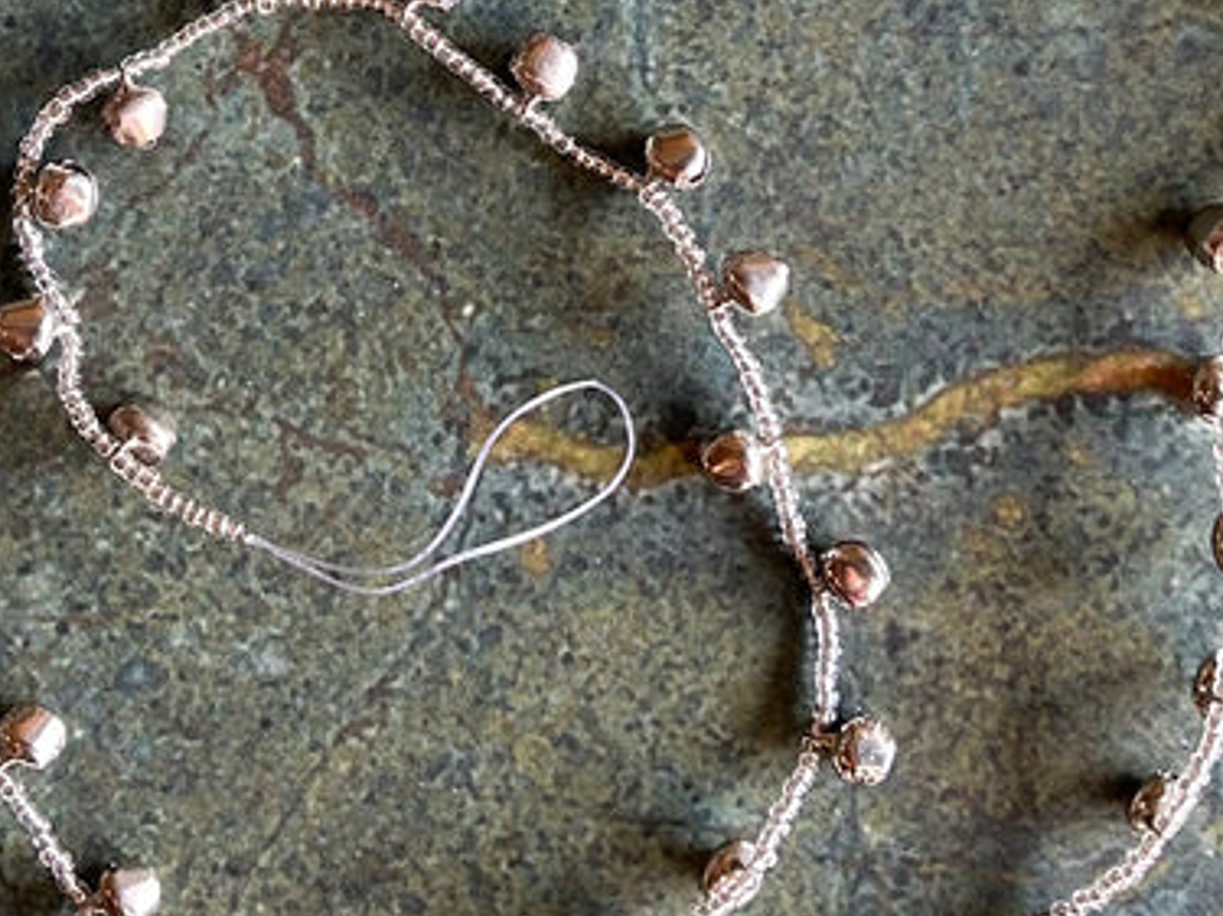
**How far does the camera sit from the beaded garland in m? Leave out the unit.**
0.442

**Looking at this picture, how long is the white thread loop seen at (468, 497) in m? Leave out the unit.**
0.037

